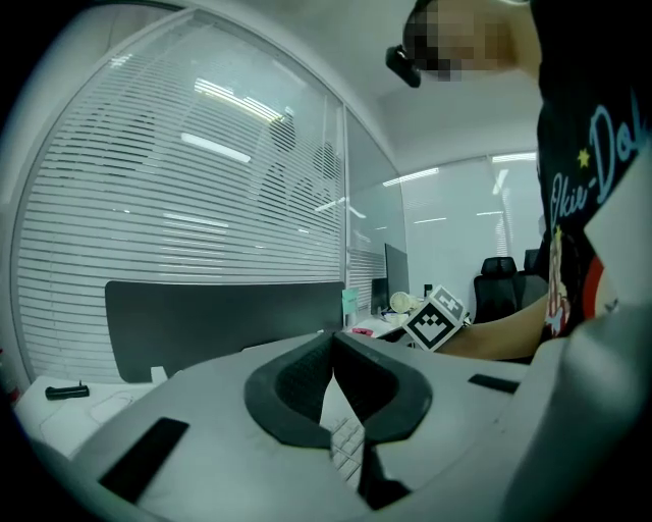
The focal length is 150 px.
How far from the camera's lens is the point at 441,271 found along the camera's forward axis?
1565mm

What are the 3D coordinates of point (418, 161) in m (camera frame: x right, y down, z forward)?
(1.236, -1.350, 1.715)

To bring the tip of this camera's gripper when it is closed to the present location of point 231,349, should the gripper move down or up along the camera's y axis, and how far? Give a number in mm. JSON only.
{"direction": "down", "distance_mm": 190}

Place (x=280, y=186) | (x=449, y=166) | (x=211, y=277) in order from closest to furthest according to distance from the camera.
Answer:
(x=211, y=277) < (x=280, y=186) < (x=449, y=166)

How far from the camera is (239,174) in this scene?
445 mm

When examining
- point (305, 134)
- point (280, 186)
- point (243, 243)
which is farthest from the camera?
point (305, 134)

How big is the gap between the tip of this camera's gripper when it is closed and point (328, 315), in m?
0.557

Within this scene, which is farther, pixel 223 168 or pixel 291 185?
pixel 291 185

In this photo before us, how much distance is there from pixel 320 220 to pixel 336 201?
194 millimetres

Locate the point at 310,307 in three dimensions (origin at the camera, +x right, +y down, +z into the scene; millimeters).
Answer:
(-67, 180, 564)

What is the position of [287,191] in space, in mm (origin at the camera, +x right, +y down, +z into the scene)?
(-167, -287, 597)

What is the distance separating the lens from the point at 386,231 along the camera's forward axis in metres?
1.332

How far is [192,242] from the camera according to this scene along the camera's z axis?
13.34 inches

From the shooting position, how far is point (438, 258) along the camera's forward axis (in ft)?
5.235

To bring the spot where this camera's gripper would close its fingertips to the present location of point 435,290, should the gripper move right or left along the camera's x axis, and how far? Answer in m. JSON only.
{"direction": "right", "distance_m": 0.166}

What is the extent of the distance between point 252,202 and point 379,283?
0.912 metres

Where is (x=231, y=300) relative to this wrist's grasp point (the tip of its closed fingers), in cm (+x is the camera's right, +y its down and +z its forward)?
(-26.1, 5.3, 25.0)

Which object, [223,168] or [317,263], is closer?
[223,168]

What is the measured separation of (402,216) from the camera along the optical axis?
1.832 meters

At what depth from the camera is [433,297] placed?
0.200 metres

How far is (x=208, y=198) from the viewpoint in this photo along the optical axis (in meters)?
0.371

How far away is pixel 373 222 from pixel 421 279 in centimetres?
111.9

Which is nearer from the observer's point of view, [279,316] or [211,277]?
[211,277]

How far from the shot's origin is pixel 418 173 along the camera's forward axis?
68.53 inches

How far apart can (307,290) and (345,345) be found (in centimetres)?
47.8

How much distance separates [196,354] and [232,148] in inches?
25.31

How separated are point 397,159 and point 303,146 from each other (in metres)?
1.905
